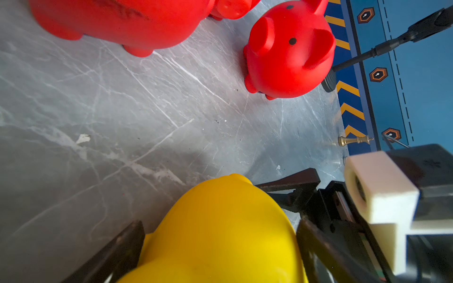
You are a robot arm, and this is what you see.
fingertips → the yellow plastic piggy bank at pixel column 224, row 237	0.017 meters.
